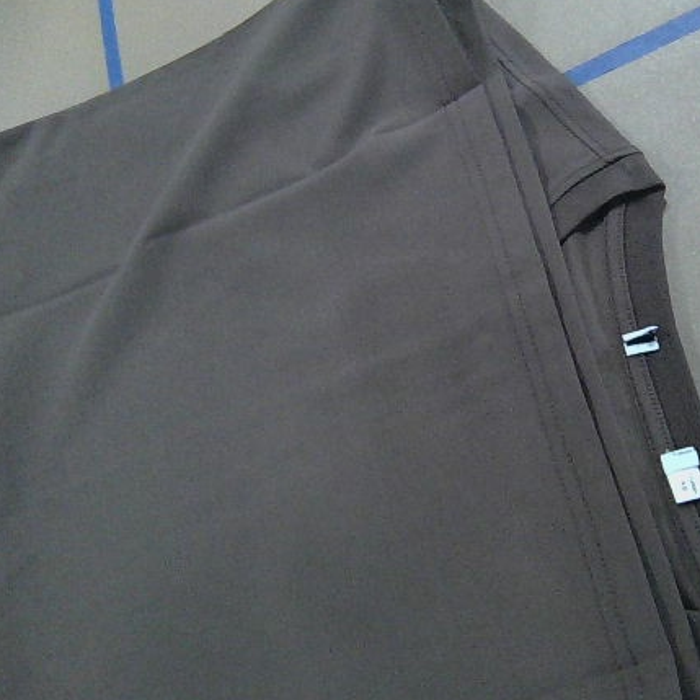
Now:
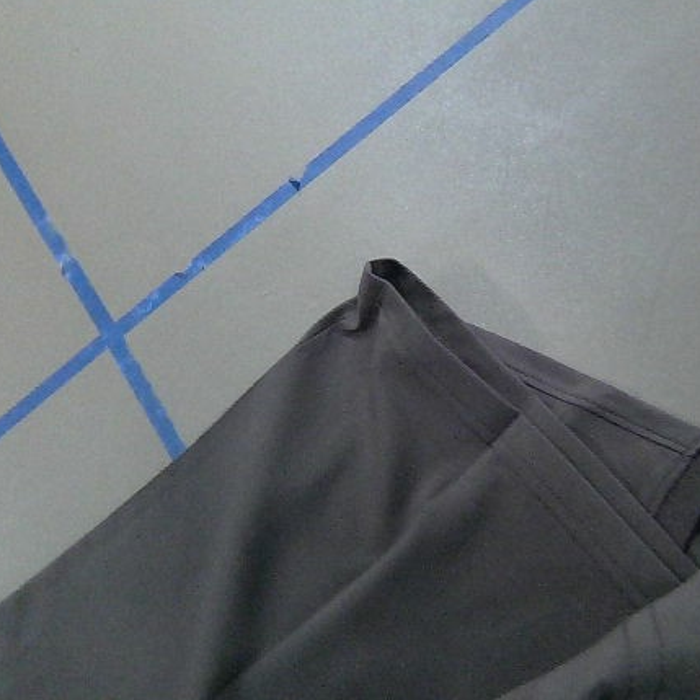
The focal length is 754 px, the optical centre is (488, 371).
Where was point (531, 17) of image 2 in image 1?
[667, 57]
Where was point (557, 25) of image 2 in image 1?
[693, 77]
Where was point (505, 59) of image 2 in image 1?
[619, 102]
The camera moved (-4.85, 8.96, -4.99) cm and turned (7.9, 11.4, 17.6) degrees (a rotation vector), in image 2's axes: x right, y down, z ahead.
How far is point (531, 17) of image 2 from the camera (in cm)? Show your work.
In image 1: (667, 57)
Lens distortion: small
Without the rotation = (667, 57) rotated by (-7.9, -11.4, -17.6) degrees = (430, 161)
Shift in y = 161 - 17 = 144 px
Pixels from centre = 161 - 371 = -210 px
Depth = (focal length * move down - pixels from centre * move ahead) / shift = (754 * 8.96 - (-210) * (-4.99)) / 144 = (6755.84 - 1047.9) / 144 = 5707.94 / 144 = 39.6 cm
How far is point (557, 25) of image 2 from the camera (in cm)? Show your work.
In image 1: (693, 77)
Lens distortion: small
Without the rotation = (693, 77) rotated by (-7.9, -11.4, -17.6) degrees = (459, 173)
Shift in y = 173 - 25 = 148 px
Pixels from centre = 173 - 371 = -198 px
Depth = (focal length * move down - pixels from centre * move ahead) / shift = (754 * 8.96 - (-198) * (-4.99)) / 148 = (6755.84 - 988.02) / 148 = 5767.82 / 148 = 39.0 cm
